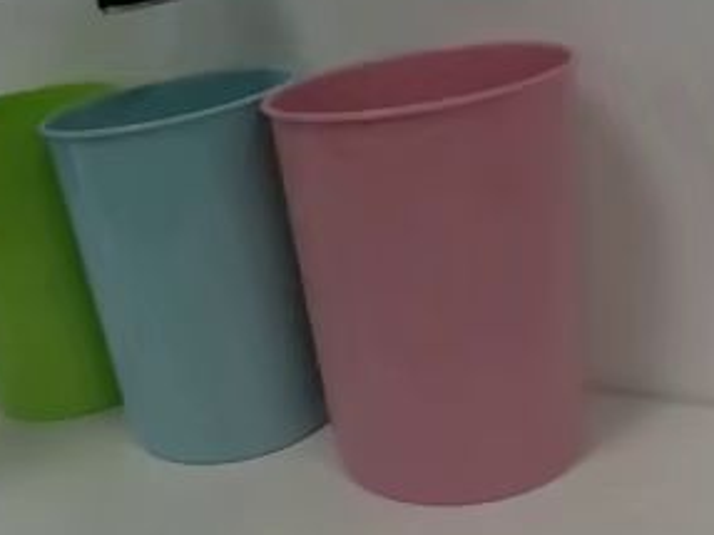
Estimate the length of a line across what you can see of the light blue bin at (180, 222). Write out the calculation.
Real size ~ 24.7 cm
Opposite edges: (160, 82), (232, 459)
Size in pixels = sqrt((232 - 160)**2 + (459 - 82)**2) = 384 px
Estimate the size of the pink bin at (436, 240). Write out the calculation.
Real size ~ 24.5 cm
Opposite edges: (414, 56), (478, 502)
Size in pixels = sqrt((478 - 414)**2 + (502 - 56)**2) = 451 px
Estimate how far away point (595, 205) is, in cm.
53.8
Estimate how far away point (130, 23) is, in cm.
67.2
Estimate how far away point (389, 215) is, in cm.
43.3
